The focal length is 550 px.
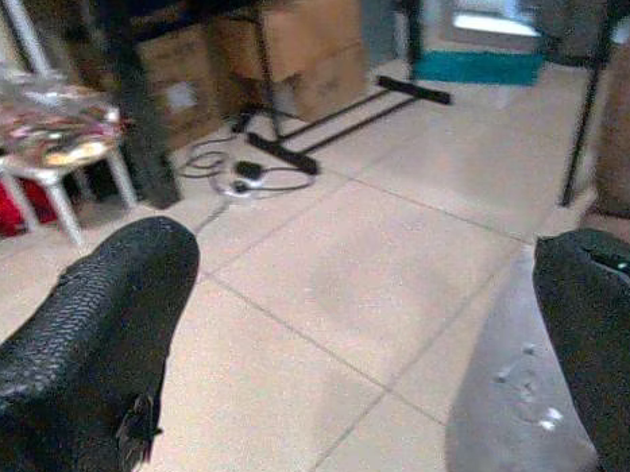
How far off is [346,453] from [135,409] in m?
0.961

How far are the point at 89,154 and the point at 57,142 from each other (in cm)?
8.2

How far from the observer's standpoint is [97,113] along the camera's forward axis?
1435 millimetres

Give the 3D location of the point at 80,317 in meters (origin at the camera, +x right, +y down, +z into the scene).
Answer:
(-0.028, 0.010, 0.067)

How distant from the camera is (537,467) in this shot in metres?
0.648

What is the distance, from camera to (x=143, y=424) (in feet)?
0.249

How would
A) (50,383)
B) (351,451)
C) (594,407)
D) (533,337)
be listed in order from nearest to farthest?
1. (50,383)
2. (594,407)
3. (533,337)
4. (351,451)

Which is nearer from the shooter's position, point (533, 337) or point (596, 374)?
point (596, 374)

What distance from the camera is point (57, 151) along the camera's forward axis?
1.393 m

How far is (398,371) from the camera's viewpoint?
107.6cm

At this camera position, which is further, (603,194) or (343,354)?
(343,354)

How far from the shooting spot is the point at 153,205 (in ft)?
5.400

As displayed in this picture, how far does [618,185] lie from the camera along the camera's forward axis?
2.503 ft

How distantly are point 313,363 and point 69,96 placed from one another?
91.1 cm

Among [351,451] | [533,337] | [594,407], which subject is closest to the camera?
[594,407]

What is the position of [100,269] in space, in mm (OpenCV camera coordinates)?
(-28, 4, 73)

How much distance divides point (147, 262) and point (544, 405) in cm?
64.7

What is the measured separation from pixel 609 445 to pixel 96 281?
0.075m

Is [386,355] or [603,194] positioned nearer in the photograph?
[603,194]

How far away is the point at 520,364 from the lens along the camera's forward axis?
0.663 metres

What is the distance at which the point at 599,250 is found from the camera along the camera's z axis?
83mm

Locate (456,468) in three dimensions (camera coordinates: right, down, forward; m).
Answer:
(0.208, 0.339, 0.809)
